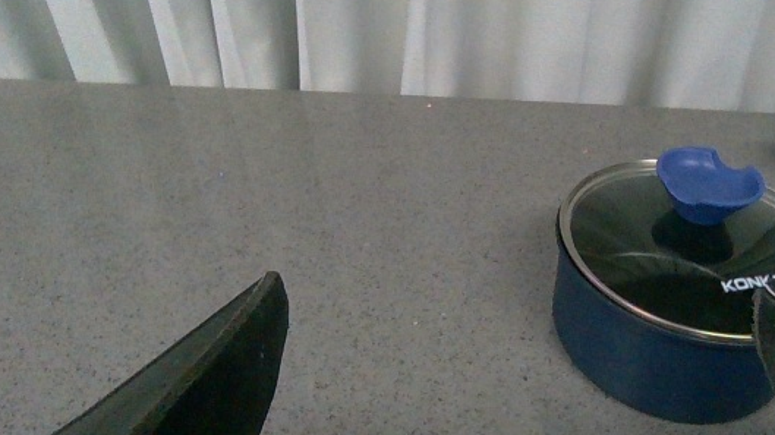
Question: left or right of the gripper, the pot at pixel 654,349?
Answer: right

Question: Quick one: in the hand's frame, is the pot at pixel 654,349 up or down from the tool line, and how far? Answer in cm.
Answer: 17.3 cm down

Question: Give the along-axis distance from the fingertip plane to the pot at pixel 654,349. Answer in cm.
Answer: 15.0 cm

